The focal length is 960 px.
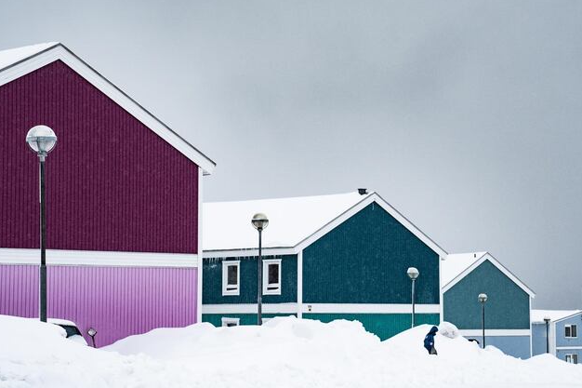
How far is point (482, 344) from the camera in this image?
61.6 m

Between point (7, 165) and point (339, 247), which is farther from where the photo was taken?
point (339, 247)

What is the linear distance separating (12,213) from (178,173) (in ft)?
20.5

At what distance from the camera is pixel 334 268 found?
155 feet

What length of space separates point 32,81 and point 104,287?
7008mm

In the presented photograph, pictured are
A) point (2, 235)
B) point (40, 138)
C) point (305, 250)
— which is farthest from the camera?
point (305, 250)

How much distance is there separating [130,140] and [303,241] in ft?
49.8

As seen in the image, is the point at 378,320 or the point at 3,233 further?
the point at 378,320

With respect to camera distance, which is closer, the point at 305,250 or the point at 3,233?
the point at 3,233

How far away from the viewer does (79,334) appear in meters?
26.7

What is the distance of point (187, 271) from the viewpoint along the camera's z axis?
110ft

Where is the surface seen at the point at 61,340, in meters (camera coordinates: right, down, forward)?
(-4.65, 2.96, 19.58)

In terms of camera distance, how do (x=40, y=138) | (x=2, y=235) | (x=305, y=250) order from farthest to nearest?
(x=305, y=250) → (x=2, y=235) → (x=40, y=138)

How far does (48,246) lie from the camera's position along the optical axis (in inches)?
1189

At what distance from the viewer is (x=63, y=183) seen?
30771mm

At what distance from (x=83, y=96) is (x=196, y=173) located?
4934mm

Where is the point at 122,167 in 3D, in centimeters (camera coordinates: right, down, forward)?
(-567, -87, 3230)

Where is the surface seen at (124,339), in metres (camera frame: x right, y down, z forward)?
(-5.07, 4.41, 29.28)

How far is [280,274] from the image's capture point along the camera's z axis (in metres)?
47.1

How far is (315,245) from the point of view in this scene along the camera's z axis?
1847 inches

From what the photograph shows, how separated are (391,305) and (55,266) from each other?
75.9ft

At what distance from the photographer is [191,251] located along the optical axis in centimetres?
3365

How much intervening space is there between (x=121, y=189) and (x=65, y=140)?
2524 mm
